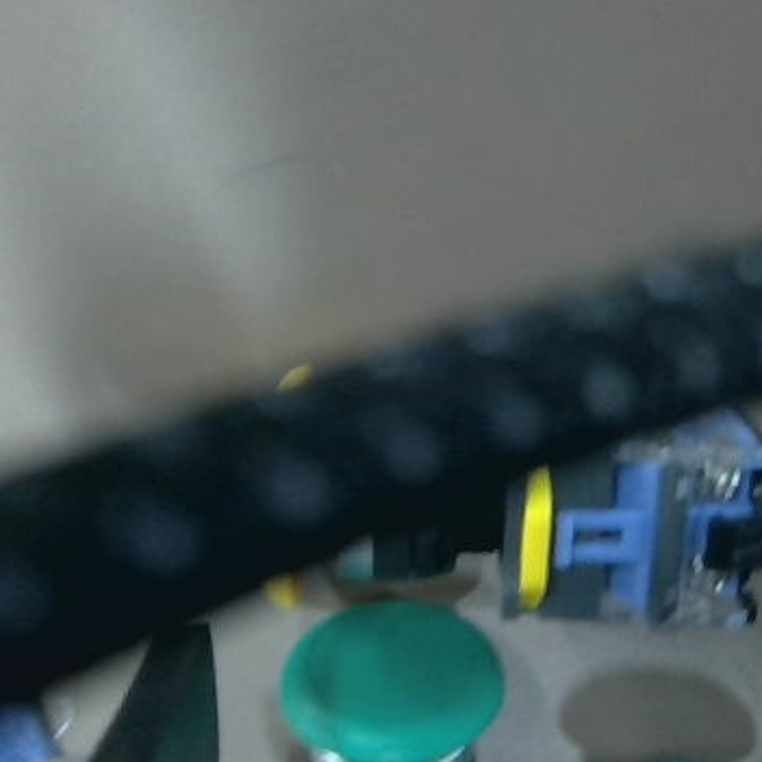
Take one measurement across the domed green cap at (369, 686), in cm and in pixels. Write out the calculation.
True size ~ 4.1 cm
Edges: (283, 686), (502, 686)
Apparent size = 502 - 283 = 219 px
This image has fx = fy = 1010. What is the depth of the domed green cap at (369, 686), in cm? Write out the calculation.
Distance = focal length * true size / apparent size = 1010 * 4.1 / 219 = 18.9 cm
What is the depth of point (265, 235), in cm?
17.9
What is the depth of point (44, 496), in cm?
15.2
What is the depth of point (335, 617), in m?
0.191
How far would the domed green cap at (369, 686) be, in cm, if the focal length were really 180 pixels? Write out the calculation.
Distance = focal length * true size / apparent size = 180 * 4.1 / 219 = 3.4 cm
